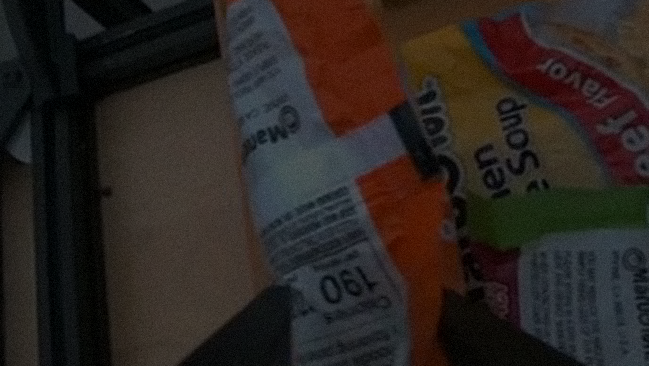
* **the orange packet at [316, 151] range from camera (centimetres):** 10.1
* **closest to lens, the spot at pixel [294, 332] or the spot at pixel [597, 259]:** spot at pixel [294, 332]
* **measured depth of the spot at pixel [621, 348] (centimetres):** 12.8
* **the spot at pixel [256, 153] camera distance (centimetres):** 10.5
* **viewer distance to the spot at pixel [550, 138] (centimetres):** 15.1
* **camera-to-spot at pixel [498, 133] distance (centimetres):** 15.4
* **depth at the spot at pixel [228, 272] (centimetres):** 23.9
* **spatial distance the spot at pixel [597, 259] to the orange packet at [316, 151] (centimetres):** 7.0
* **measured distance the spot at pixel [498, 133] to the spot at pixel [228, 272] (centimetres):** 12.7
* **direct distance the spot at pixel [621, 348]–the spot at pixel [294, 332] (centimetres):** 7.3
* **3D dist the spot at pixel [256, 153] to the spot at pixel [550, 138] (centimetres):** 8.1
